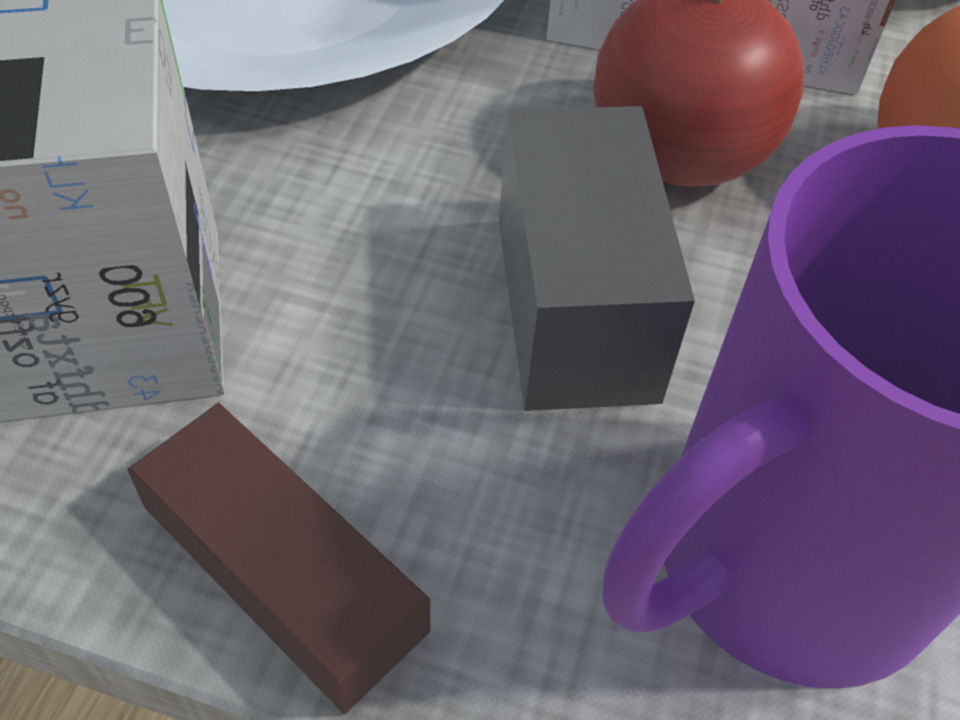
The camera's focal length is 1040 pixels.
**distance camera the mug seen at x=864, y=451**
Approximately 18.3 centimetres.

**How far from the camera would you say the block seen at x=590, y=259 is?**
27.7 centimetres, roughly.

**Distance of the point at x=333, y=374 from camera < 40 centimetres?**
Yes.

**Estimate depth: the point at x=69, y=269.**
Its depth is about 25.2 centimetres.

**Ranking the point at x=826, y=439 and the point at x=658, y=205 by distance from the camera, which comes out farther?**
The point at x=658, y=205 is further away.

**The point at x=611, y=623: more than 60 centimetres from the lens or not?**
No.

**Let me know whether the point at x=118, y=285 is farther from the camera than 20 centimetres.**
Yes.

